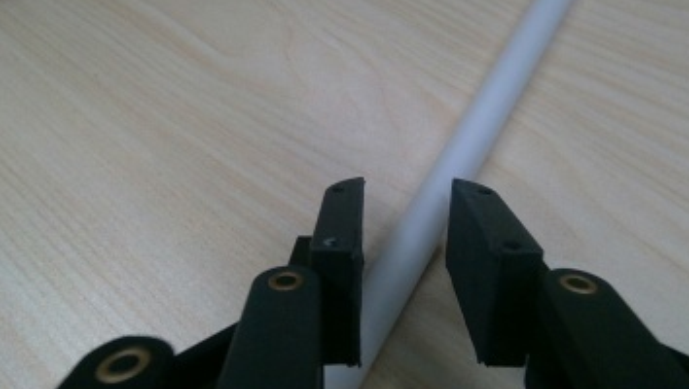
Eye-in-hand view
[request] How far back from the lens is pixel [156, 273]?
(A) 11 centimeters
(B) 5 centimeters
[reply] A
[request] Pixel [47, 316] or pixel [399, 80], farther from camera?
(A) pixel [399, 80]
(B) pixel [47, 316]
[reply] A
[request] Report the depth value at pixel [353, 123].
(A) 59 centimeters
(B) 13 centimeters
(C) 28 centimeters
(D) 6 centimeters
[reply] B
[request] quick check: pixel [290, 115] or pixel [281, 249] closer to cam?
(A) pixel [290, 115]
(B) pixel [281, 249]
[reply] B
